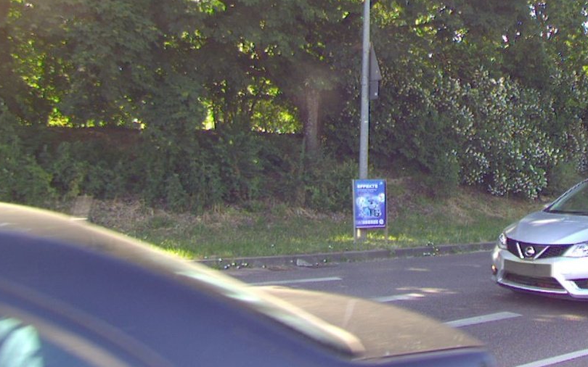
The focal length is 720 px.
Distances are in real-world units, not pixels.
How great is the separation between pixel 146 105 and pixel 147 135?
1196 millimetres

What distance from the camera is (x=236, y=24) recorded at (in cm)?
1390

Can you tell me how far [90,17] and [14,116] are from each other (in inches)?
216

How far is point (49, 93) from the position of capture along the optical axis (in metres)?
19.6

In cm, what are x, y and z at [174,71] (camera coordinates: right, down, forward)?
(-222, -205, 1400)

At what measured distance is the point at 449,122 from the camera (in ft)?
66.0

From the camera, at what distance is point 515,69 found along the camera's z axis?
25316 millimetres

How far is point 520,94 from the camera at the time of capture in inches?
910

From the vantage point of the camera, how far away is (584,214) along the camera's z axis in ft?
26.8

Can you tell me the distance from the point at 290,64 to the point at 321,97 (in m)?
1.51

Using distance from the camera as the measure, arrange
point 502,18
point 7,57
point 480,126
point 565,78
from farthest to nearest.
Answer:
point 565,78 > point 480,126 > point 7,57 > point 502,18

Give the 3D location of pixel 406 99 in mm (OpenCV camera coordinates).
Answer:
(3186, -2281, 19879)

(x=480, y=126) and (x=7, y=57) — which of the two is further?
(x=480, y=126)

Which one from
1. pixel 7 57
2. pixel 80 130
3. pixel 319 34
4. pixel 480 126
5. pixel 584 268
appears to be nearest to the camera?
pixel 584 268

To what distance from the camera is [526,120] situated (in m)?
21.8

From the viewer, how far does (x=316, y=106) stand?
1668 centimetres

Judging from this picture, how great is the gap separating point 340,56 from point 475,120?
7.27 meters

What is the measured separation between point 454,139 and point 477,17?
5703 mm

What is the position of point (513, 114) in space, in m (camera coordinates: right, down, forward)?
(6.77, -2.05, 21.48)

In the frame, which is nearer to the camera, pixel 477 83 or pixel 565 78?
pixel 477 83

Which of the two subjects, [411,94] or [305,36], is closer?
[305,36]

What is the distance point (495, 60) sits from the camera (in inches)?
893

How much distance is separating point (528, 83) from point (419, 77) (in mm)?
5533
